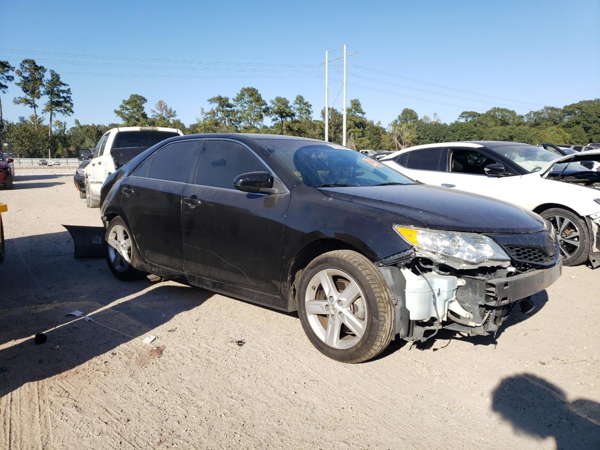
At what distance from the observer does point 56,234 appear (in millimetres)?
8570

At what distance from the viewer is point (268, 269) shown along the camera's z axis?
12.6 ft

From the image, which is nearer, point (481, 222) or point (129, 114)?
point (481, 222)

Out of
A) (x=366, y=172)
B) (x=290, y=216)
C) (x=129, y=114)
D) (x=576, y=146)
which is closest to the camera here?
(x=290, y=216)

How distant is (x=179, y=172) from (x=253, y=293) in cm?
162

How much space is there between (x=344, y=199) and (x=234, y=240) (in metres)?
1.11

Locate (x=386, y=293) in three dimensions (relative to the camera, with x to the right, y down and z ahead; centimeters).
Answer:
(58, 46, 314)

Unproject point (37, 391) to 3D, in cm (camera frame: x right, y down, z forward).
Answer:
(-172, 109, 306)

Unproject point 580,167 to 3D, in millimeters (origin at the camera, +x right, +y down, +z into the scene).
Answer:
(4384, -905, 7285)

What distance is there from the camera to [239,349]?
3730mm

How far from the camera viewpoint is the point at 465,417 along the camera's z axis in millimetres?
2818

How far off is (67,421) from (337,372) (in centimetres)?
175

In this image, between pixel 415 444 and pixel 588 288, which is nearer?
pixel 415 444

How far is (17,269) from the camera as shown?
612 centimetres

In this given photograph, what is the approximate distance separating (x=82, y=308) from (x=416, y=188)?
3458mm

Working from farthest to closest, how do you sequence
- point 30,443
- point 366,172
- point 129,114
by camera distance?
point 129,114 → point 366,172 → point 30,443

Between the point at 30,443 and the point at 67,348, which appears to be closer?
the point at 30,443

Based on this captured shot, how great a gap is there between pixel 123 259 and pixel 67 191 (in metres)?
14.3

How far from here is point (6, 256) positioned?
6.88m

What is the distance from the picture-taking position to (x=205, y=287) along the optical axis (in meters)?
4.45

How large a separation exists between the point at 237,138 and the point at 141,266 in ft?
6.08

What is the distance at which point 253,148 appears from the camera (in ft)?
13.9

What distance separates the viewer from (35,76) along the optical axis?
58.9 metres
